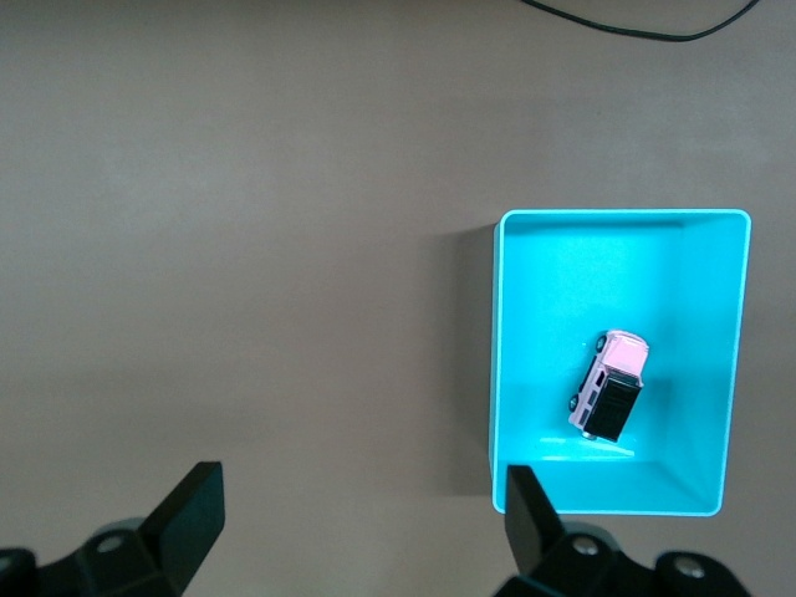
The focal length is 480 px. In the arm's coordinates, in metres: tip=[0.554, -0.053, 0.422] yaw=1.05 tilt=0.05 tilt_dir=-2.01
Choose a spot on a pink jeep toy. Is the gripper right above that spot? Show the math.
Pink jeep toy: pixel (603, 401)
Where the gripper would land: (407, 308)
Error right in the image ~ 0.219 m
Error up in the image ~ -0.100 m
Image right, in the arm's axes = (cos(yaw), sin(yaw)) = (cos(1.05), sin(1.05)) = (0.498, 0.867)
Image up, in the arm's axes = (-sin(yaw), cos(yaw)) = (-0.867, 0.498)
Move = error right * image right + error up * image up = 0.219 * (0.498, 0.867) + (-0.100) * (-0.867, 0.498) = (0.196, 0.140) m
Target = tip + move = (0.554, -0.053) + (0.196, 0.140) = (0.750, 0.087) m
Length of the move = sqrt(0.196**2 + 0.140**2) = 0.241 m
Lined up (within 0.02 m)? 0.241 >= 0.02, so no
